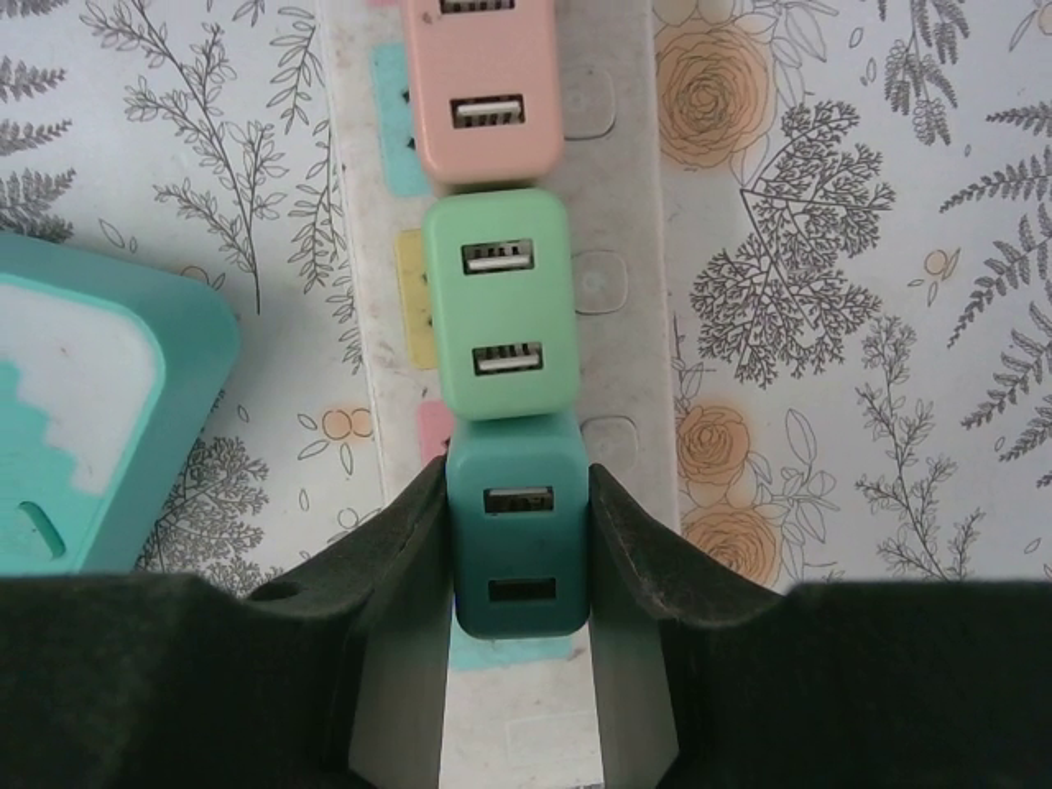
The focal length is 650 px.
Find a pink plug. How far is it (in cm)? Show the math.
Position in the image: (485, 91)
Edges: (410, 94), (559, 83)
Apparent size = √((559 - 410)² + (94 - 83)²) = 149 px
Actual size ≈ 2.4 cm
Depth = focal length · actual size / apparent size = 650 · 2.4 / 149 = 10.5 cm
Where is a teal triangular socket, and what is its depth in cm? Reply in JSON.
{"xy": [83, 411], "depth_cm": 14.9}
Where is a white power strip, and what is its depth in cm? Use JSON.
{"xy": [622, 165], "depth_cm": 14.9}
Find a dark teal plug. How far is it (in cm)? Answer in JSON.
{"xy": [521, 551], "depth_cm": 11.9}
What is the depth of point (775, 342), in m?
0.204
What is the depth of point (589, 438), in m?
0.165
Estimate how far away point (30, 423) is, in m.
0.152
